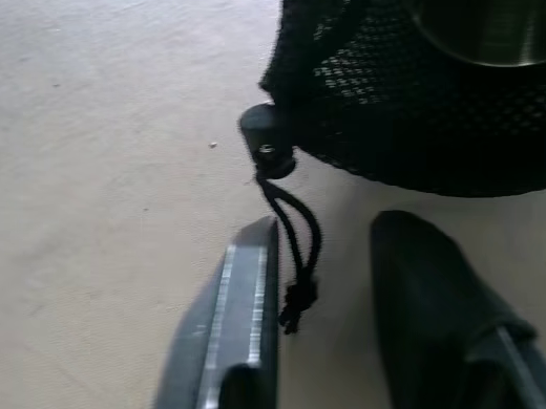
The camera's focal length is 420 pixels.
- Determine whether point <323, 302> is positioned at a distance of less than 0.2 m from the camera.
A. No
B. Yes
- B. Yes
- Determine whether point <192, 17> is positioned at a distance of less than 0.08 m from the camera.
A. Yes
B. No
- B. No
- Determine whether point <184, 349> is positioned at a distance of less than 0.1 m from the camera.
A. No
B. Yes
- B. Yes
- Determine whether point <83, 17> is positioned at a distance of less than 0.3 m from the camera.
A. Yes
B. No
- A. Yes
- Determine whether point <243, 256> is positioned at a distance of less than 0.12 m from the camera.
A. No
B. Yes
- B. Yes
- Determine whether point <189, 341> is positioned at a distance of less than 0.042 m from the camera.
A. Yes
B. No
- B. No
